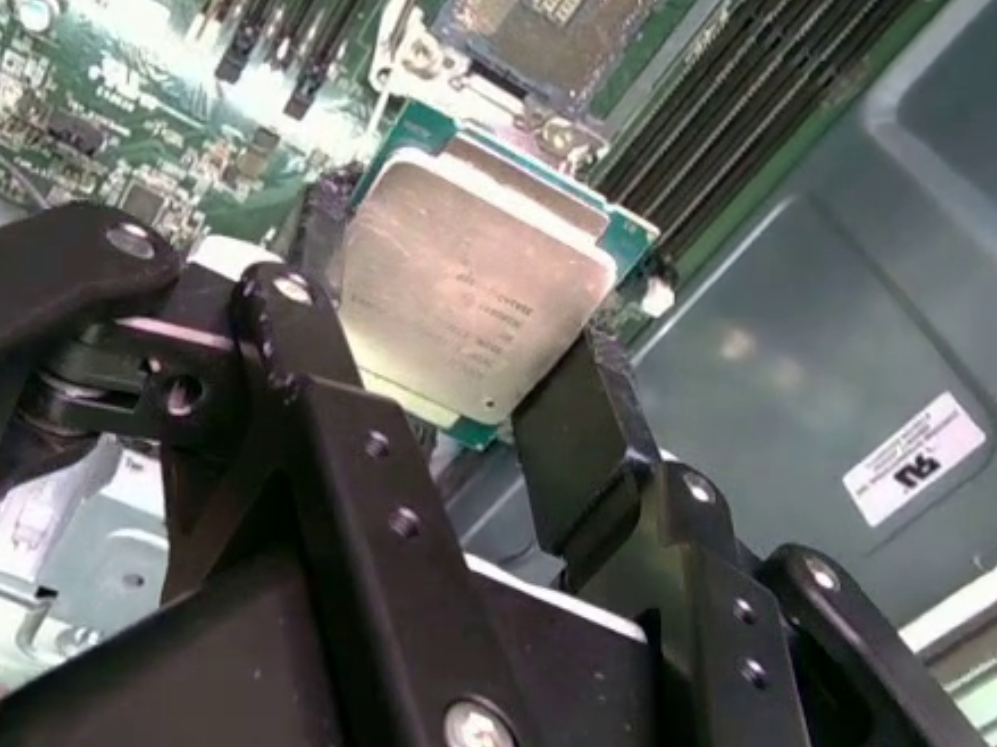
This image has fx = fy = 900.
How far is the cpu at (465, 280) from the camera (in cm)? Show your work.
Actual span ≈ 4.3 cm
Edges: (349, 214), (572, 342)
Apparent span = √((572 - 349)² + (342 - 214)²) = 257 px
Distance = focal length · actual span / apparent span = 900 · 4.3 / 257 = 15.1 cm
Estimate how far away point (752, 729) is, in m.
0.079
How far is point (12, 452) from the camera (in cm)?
10.1
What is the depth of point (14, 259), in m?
0.094
